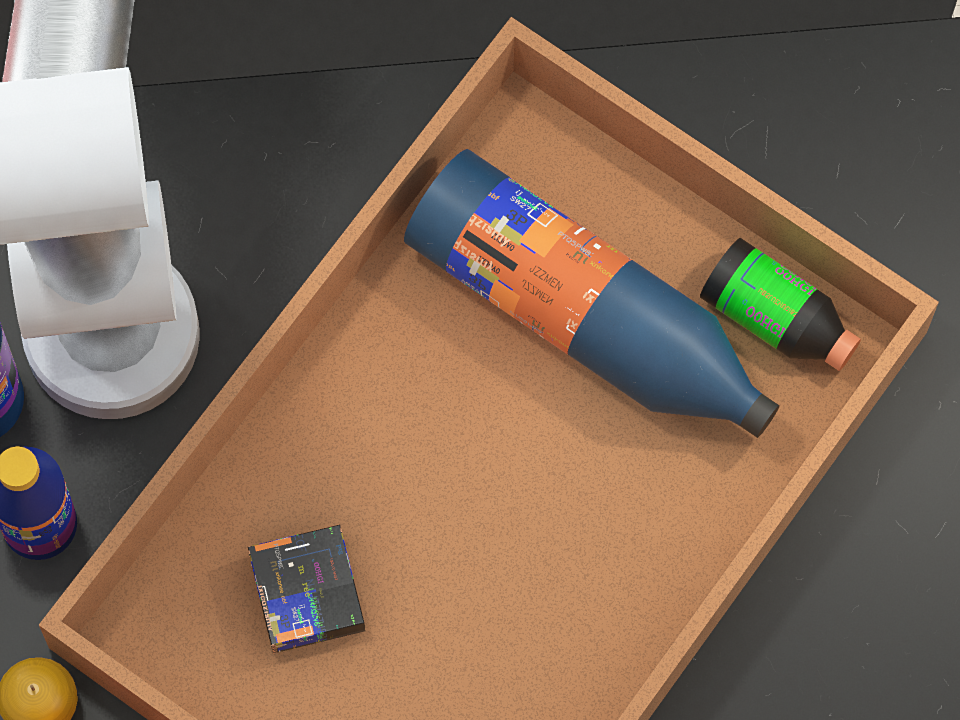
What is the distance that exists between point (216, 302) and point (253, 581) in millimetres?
228

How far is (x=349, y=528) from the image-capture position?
2874 mm

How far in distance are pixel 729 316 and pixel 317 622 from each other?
1.306 ft

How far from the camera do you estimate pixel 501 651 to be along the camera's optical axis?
2.846m

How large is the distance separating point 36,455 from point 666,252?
0.529 meters

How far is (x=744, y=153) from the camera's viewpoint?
2974mm

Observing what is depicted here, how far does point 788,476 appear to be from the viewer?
289.0cm

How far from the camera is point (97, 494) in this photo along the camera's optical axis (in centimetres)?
288.4

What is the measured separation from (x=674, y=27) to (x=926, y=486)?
24.08 inches

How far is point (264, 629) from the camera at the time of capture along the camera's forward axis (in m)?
2.850

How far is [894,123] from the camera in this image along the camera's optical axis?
2.982 m

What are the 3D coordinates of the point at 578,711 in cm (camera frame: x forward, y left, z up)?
(283.2, -7.4, -26.5)

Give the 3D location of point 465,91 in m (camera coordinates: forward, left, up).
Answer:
(2.907, 0.011, 0.208)

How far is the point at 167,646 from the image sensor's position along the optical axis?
2845 mm
